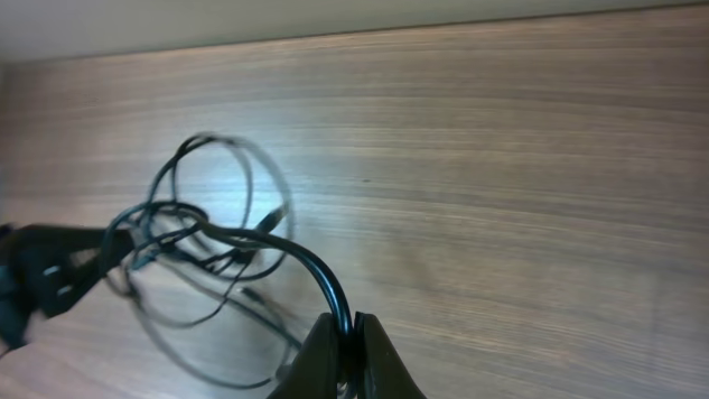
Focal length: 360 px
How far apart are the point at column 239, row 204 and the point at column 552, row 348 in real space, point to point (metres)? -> About 0.409 metres
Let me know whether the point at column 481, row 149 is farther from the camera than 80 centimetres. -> Nope
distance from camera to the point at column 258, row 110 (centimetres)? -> About 52.4 centimetres
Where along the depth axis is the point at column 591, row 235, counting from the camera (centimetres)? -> About 37.1 centimetres
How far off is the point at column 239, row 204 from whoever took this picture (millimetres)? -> About 502 millimetres
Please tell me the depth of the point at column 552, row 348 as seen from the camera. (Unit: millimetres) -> About 362 millimetres
